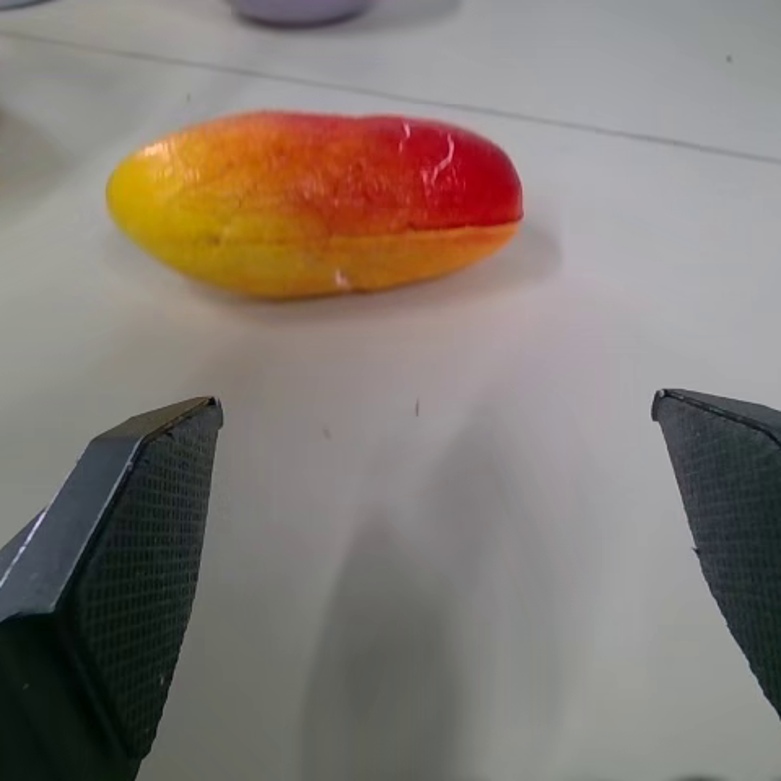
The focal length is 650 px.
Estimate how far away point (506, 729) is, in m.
0.111
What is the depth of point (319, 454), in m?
0.151
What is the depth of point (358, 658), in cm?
11.9
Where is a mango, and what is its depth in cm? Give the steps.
Pixel: (314, 202)
Edge pixels: (106, 205), (523, 205)
Span in pixels = 523 - 106 = 417 px
Physical span ≈ 11.7 cm
Depth = focal length * physical span / span in pixels = 650 * 11.7 / 417 = 18.2 cm
